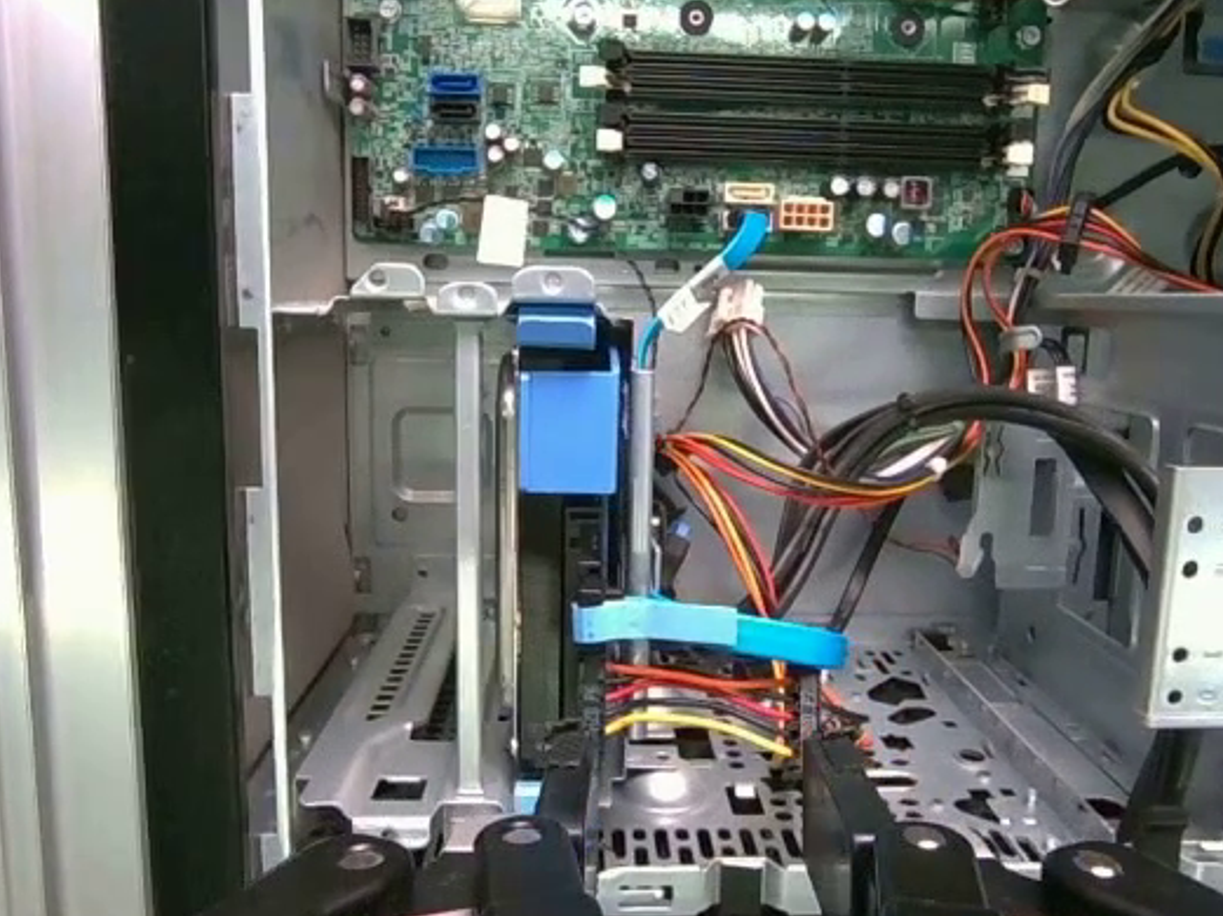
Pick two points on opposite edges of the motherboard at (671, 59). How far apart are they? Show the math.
Physical span ≈ 24.2 cm
Edges: (346, 59), (1038, 59)
Apparent span = 1038 − 346 = 692 px
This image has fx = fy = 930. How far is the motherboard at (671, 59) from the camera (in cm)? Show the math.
Distance from the camera = focal length × physical span ÷ apparent span = 930 × 24.2 ÷ 692 = 32.5 cm
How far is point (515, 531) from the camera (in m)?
0.21
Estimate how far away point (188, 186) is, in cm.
17.2
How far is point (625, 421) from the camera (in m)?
0.21
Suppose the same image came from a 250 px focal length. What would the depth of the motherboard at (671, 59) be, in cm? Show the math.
Distance from the camera = focal length × physical span ÷ apparent span = 250 × 24.2 ÷ 692 = 8.7 cm
